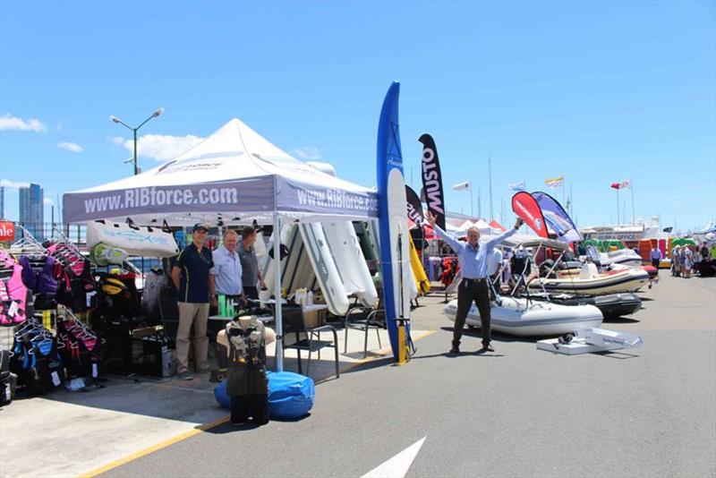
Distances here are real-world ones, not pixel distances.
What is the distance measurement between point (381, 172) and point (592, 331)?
172 inches

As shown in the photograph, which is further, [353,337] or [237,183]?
[353,337]

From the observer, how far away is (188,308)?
7043mm

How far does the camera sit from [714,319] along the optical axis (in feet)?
42.2

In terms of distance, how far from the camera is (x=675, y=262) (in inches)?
1267

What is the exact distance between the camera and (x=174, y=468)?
4.22m

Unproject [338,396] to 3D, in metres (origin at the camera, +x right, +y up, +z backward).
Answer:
(-0.22, -1.77, -6.27)

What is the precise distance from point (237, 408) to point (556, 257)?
2607cm

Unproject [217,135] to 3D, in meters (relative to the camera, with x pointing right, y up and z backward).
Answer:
(-1.97, 1.45, -7.79)

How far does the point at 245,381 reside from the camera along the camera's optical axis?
5.14 m

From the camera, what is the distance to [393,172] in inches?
322

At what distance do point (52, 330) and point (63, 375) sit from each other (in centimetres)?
85

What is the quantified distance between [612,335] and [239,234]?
8709 mm

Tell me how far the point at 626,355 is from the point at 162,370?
22.3 ft

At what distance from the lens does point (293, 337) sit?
7.37 m

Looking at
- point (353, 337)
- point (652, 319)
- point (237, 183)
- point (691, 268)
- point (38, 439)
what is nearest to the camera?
point (38, 439)

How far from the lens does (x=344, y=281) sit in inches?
474

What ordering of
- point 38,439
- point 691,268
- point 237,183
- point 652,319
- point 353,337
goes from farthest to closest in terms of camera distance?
point 691,268 > point 652,319 > point 353,337 > point 237,183 > point 38,439

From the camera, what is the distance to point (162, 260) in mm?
9492

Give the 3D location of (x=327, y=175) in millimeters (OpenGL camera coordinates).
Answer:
(-437, 892, -7859)

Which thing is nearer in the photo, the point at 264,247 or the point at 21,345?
the point at 21,345

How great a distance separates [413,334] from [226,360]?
5972 mm

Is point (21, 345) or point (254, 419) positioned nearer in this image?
point (254, 419)
